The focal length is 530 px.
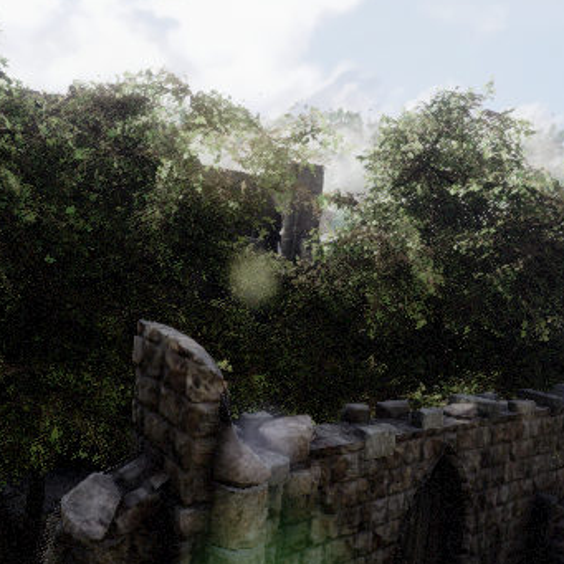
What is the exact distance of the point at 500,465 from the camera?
9621mm

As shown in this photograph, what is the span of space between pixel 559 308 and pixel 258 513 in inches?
392

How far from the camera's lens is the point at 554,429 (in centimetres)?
1098

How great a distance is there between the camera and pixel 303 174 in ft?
87.4

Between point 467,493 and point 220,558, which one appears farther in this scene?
point 467,493

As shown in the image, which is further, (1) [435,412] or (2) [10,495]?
(2) [10,495]

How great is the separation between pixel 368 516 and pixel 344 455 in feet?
3.94

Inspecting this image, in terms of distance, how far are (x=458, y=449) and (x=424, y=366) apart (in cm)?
641

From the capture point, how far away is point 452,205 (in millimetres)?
13038

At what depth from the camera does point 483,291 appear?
41.8 ft

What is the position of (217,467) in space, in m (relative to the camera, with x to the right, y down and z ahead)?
(-0.64, 1.85, 4.99)

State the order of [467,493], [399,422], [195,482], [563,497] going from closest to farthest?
[195,482] < [399,422] < [467,493] < [563,497]

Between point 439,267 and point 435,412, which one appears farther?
point 439,267

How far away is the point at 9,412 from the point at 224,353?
511 centimetres

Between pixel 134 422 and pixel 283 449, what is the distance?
175cm

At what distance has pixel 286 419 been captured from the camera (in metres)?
6.60

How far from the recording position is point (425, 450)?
804cm

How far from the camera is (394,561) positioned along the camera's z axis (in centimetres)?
772

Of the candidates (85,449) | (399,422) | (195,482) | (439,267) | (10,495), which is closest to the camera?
(195,482)

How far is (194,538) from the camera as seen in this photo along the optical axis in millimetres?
4937

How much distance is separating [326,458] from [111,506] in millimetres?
2848

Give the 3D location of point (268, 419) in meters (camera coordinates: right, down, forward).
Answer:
(-0.17, 1.78, 6.57)

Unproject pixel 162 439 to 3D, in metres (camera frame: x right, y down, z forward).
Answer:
(-1.22, 1.63, 5.20)
